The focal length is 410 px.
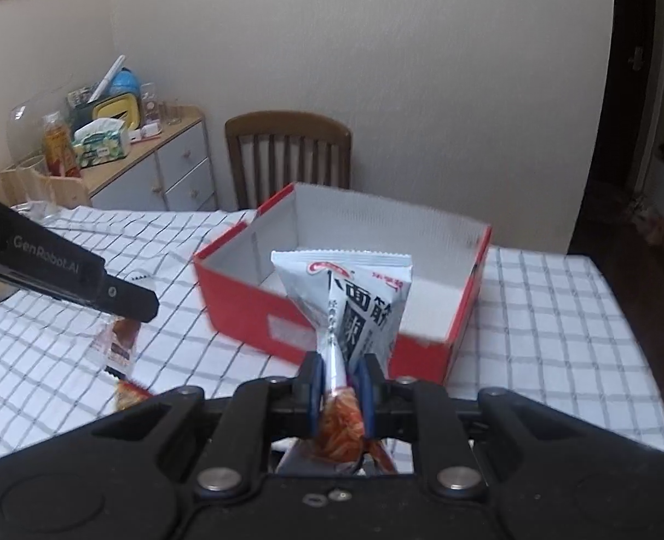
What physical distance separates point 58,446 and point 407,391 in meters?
0.080

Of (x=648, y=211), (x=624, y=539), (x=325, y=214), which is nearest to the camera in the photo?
(x=624, y=539)

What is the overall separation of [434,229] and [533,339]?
0.186 meters

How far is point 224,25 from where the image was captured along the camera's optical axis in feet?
3.506

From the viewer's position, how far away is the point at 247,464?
0.061 meters

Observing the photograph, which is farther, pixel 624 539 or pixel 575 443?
pixel 575 443

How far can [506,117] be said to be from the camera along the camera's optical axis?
1.087 meters

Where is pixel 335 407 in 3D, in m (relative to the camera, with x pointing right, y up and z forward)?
(0.001, -0.041, 0.117)

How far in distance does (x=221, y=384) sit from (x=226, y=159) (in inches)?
42.78

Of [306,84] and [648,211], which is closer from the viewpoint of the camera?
[306,84]

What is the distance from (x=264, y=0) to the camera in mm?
1007

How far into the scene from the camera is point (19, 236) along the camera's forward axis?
0.354 ft

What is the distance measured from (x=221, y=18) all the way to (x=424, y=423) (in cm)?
132.0

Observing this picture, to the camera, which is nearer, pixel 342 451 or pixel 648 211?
pixel 342 451

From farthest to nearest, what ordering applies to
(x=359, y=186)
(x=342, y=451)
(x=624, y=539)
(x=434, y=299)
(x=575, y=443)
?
(x=359, y=186)
(x=434, y=299)
(x=342, y=451)
(x=575, y=443)
(x=624, y=539)

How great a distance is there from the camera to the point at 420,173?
1.254 metres

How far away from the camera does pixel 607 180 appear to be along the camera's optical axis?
2.516 m

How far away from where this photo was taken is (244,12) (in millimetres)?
1038

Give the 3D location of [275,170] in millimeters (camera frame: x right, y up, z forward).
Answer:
(-191, 329, 1323)

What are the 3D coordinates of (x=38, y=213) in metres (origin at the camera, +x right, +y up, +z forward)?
(-0.659, 0.124, 0.734)

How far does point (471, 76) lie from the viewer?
1.038 meters

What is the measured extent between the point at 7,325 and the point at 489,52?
4.227 feet

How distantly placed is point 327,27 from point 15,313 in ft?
3.472
